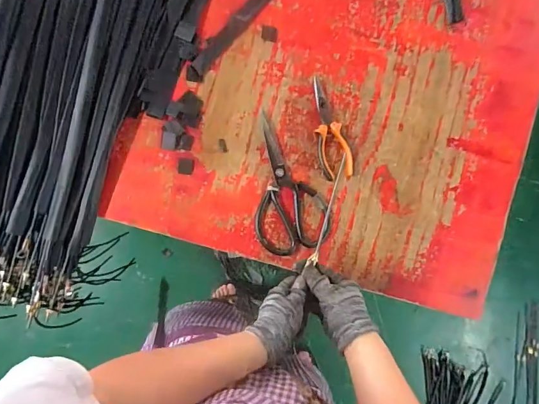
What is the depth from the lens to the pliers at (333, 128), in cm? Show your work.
Edges: (316, 76), (333, 180)
True span across the line of sight ≈ 16.8 cm
Span in the image = √((333 − 316)² + (180 − 76)²) = 105 px
Focal length ≈ 390 px
Distance = focal length × true span ÷ span in the image = 390 × 16.8 ÷ 105 = 62.4 cm
